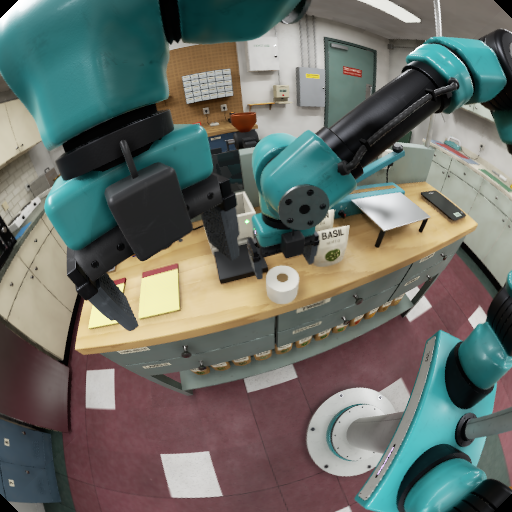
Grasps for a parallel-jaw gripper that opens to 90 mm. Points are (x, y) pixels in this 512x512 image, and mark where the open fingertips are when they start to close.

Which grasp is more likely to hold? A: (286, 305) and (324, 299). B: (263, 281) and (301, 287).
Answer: B

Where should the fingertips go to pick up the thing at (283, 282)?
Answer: [[261, 286], [302, 287]]

